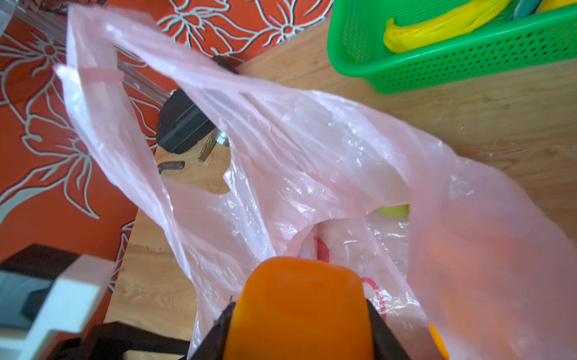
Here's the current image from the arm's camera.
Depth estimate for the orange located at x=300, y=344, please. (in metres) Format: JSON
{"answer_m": 0.070}
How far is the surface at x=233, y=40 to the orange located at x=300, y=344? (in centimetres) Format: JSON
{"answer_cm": 67.2}
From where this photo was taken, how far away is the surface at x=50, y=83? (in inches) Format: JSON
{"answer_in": 24.2}
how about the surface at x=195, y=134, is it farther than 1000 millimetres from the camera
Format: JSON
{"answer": false}
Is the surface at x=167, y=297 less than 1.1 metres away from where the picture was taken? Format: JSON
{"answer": true}
